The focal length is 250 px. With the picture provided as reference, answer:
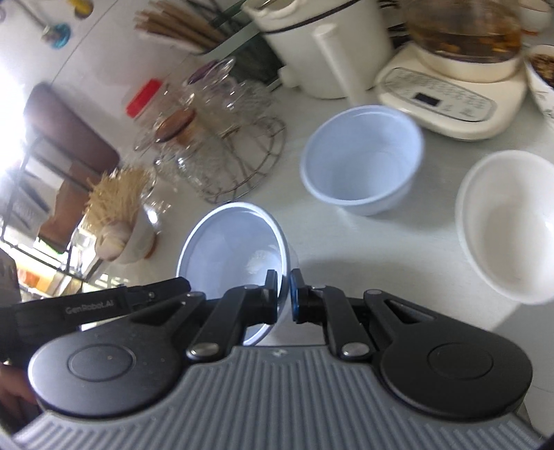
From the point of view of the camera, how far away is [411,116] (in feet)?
0.754

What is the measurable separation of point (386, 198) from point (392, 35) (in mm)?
360

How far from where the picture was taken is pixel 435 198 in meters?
0.210

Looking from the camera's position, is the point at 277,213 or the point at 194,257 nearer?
the point at 194,257

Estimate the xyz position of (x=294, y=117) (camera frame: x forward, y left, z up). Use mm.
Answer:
(376, -22, 146)

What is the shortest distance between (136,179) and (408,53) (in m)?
0.459

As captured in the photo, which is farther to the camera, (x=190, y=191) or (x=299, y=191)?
(x=190, y=191)

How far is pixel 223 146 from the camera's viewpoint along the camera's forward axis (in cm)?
30.9

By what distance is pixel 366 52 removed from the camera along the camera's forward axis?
0.865ft

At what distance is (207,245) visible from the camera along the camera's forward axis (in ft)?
0.659

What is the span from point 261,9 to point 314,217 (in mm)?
265

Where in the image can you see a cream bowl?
(506,228)

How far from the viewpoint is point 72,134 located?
39.4cm

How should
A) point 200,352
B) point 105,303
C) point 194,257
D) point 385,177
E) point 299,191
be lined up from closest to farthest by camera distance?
point 200,352 → point 105,303 → point 194,257 → point 385,177 → point 299,191

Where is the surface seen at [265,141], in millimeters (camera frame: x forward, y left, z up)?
(375, 23, 106)

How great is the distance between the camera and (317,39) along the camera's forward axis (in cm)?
21.5

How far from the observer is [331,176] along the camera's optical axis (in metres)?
0.270

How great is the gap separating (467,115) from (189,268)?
0.293 meters
